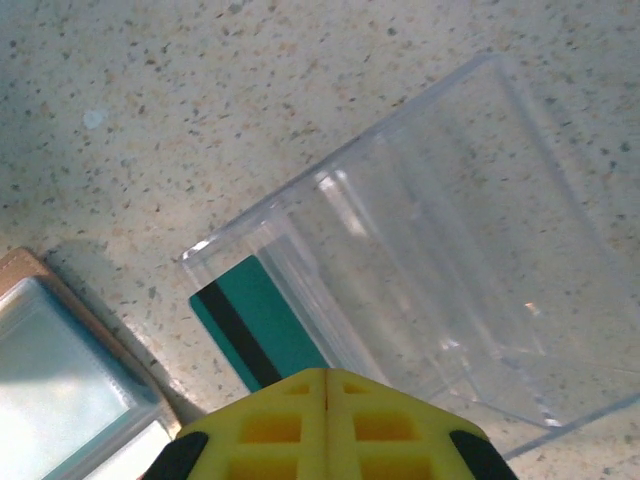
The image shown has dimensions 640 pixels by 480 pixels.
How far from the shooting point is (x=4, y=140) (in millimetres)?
152

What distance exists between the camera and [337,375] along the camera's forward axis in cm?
8.5

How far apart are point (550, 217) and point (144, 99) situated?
174 mm

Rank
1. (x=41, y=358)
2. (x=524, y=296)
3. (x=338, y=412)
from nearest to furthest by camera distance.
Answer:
(x=338, y=412)
(x=41, y=358)
(x=524, y=296)

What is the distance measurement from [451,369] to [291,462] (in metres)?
0.128

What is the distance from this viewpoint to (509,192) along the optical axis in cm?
16.3

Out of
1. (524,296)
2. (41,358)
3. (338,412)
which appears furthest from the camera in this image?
(524,296)

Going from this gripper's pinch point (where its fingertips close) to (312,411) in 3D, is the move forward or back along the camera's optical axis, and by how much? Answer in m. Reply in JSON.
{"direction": "back", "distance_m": 0.023}

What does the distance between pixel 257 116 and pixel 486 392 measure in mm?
152

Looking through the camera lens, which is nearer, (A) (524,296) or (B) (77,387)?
(B) (77,387)

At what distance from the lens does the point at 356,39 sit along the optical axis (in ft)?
0.511

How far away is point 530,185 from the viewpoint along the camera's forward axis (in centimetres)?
16.3

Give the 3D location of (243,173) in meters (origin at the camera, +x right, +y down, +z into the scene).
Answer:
(-0.031, -0.028, 0.158)

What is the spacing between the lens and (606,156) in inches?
6.45

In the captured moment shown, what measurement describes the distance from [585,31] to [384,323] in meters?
0.146

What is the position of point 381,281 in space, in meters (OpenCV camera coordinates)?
(0.025, 0.016, 0.163)

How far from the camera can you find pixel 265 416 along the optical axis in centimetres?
7.0

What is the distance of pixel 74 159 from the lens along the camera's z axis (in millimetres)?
154

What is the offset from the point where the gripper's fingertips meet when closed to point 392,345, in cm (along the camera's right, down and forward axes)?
(2.9, 0.8, 7.3)

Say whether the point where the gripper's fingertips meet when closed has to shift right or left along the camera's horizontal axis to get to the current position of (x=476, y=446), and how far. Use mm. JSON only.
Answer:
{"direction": "right", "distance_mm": 22}

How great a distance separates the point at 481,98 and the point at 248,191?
10.3 centimetres

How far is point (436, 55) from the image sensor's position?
15.7 centimetres

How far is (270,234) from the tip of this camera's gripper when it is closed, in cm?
8.0

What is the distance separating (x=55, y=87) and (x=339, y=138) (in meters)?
0.113

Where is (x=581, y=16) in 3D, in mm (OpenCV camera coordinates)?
(107, -93, 159)

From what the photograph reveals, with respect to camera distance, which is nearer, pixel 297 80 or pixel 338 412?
pixel 338 412

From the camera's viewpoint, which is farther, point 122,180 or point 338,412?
point 122,180
